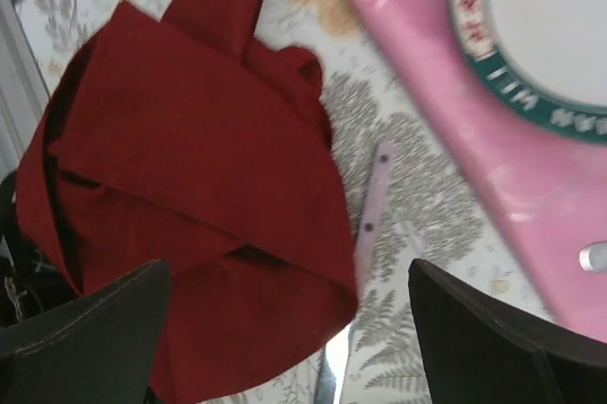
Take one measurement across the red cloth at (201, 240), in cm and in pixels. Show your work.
Actual size ≈ 26.3 cm
Edge pixels: (121, 3), (251, 386)
Size in the image = sqrt((251 - 121)^2 + (386 - 3)^2) = 404 px
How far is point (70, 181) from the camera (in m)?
0.274
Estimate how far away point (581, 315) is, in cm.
26.5
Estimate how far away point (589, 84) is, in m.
0.267
